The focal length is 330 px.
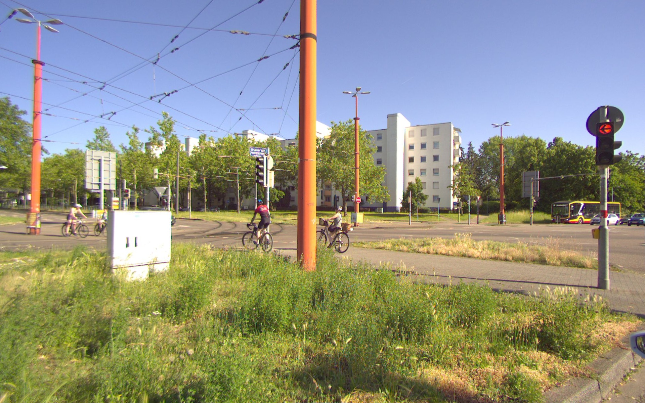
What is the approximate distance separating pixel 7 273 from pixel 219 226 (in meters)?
21.2

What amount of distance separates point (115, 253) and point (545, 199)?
67535 millimetres

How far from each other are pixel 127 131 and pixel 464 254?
176 feet

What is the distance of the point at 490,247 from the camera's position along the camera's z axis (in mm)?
11139

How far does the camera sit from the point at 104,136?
56.3m

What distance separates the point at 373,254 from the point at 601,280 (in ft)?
18.7

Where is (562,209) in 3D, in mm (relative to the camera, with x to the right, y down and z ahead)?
(35583, 717, 49555)

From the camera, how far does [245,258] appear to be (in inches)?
309

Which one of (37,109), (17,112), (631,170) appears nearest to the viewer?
(37,109)

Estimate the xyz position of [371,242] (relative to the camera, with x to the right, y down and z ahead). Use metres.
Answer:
(1.92, 1.56, 13.81)

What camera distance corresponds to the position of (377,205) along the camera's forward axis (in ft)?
220

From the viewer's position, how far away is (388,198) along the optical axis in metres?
71.1

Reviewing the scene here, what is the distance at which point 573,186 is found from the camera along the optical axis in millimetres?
57485

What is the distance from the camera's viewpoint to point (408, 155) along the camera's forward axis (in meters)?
76.9

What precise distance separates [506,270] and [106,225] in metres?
8.97

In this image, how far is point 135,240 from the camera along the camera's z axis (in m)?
6.77

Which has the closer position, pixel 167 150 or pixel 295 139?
pixel 295 139

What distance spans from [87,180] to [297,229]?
2947 centimetres

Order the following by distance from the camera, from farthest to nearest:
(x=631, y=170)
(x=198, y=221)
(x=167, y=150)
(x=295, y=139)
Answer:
1. (x=631, y=170)
2. (x=167, y=150)
3. (x=198, y=221)
4. (x=295, y=139)

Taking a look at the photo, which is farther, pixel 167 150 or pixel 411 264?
pixel 167 150

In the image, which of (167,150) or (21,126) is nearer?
(167,150)

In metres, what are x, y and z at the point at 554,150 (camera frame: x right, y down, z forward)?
(42.45, -9.54, 61.06)

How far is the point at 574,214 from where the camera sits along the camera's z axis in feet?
157
